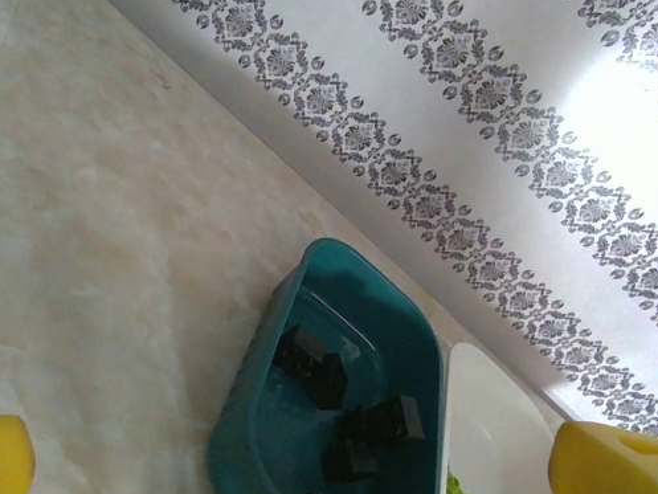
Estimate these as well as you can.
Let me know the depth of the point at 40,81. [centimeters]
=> about 40.5 cm
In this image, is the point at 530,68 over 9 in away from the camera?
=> yes
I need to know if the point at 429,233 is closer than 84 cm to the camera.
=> yes
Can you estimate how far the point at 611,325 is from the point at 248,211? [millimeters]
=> about 483 mm
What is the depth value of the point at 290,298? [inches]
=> about 14.7 in
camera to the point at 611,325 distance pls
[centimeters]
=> about 67.6 cm
